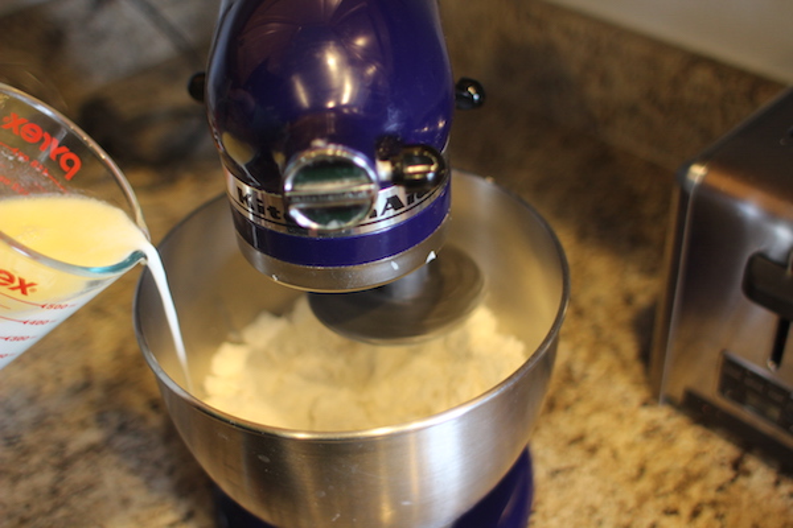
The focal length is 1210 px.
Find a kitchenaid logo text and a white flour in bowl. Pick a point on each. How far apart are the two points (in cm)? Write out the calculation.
Kitchenaid logo text: at (278, 214), depth ≈ 50.8 cm
White flour in bowl: at (353, 372), depth ≈ 69.7 cm
Difference across the image ≈ 8.7 cm
Depth difference = 69.7 - 50.8 = 18.9 cm
Distance = √(difference across the image² + depth difference²) = √(8.7² + 18.9²) = 20.8 cm
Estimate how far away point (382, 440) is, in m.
0.51
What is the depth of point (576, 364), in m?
0.73
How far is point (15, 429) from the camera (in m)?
0.71
